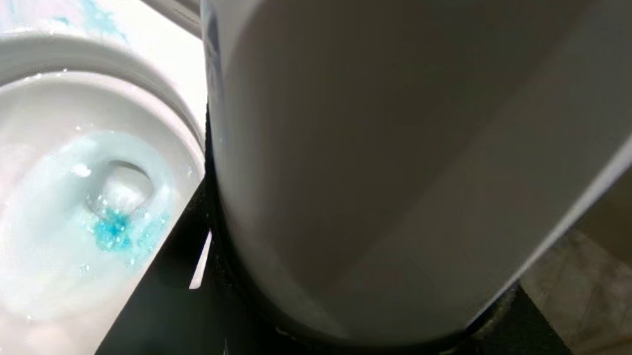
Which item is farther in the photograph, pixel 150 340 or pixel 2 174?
pixel 2 174

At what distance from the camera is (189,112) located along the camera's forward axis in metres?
0.374

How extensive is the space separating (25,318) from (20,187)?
14.9 centimetres

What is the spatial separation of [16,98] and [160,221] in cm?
20.1

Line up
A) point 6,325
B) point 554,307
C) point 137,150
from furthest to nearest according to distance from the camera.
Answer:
point 554,307 → point 137,150 → point 6,325

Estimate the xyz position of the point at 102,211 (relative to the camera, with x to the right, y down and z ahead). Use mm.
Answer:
(-275, 43, 511)

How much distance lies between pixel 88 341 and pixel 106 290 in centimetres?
6.1

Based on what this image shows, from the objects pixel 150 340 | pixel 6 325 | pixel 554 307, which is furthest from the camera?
pixel 554 307

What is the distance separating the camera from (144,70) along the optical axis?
1.247 ft

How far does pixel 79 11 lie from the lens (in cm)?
36.2

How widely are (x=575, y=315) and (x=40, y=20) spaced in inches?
40.50

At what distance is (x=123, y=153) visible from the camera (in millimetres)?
513

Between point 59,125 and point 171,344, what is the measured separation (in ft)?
1.543

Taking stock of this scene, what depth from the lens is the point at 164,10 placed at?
37.1 centimetres

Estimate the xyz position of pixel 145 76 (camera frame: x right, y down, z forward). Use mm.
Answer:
(-165, -98, 389)

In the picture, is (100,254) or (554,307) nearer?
(100,254)

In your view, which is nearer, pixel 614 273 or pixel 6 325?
pixel 6 325

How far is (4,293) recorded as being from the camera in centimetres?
42.3

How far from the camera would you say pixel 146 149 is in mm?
499

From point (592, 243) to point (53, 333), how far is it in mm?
1007

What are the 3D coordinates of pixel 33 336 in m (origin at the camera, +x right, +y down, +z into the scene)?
(-0.305, 0.172, 0.415)

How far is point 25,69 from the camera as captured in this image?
0.384 m

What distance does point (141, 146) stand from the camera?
0.498 metres
